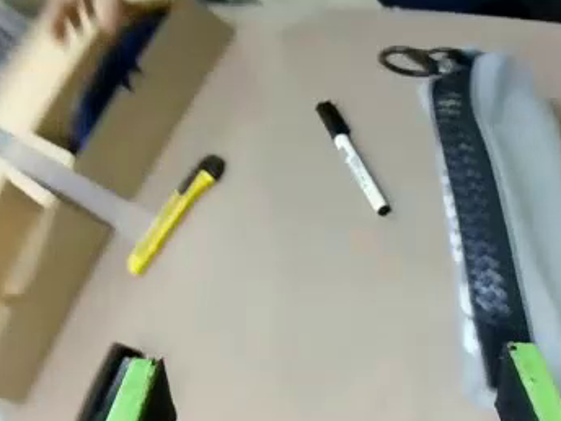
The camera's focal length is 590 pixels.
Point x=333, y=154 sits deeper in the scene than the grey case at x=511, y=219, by 22 centimeters.
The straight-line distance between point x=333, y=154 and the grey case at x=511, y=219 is 24 centimeters.
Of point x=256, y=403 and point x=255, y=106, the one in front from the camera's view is point x=256, y=403.
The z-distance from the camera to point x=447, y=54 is 35 centimeters.
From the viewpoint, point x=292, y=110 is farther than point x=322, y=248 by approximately 10 centimeters.
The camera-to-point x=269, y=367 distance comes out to 44 centimeters.
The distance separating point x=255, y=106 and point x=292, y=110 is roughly 6 centimeters.
